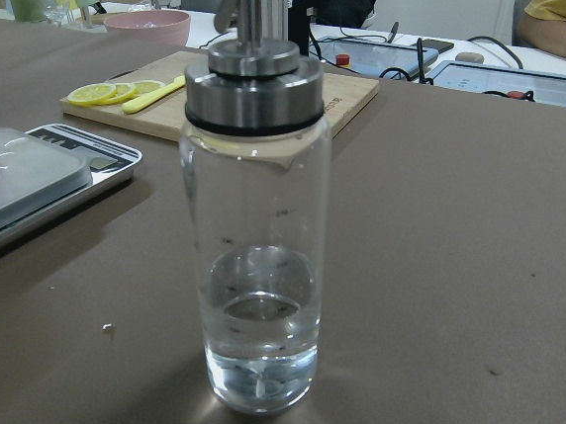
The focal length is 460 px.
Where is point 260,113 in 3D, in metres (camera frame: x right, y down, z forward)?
(-0.008, -0.033, 0.153)

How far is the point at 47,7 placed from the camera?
1.094m

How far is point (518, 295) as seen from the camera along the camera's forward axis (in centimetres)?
29.8

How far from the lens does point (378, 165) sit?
44.3 centimetres

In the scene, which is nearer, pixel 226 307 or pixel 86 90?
pixel 226 307

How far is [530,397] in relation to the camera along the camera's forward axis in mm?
237

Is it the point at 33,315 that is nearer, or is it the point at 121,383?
the point at 121,383

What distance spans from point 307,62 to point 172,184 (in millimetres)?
276

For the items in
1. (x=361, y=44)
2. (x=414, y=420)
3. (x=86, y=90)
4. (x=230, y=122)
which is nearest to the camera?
(x=230, y=122)

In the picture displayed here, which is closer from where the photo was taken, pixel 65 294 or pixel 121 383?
pixel 121 383

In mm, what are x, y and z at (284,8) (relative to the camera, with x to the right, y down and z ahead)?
(2, -296, 659)

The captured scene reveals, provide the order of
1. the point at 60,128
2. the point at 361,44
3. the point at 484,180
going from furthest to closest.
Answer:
the point at 361,44 > the point at 60,128 > the point at 484,180

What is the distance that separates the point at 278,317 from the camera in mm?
197

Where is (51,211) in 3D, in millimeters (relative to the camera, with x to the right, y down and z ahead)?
(-179, -1, 351)

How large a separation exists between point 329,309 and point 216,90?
0.587ft

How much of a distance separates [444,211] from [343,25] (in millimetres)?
1226

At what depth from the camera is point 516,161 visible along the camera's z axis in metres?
0.444

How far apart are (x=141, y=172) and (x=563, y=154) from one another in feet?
1.359

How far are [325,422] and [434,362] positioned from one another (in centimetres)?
7.2

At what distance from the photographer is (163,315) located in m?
0.286

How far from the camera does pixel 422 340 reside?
0.269 meters

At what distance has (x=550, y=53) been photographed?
3.529 ft

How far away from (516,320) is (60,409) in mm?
261
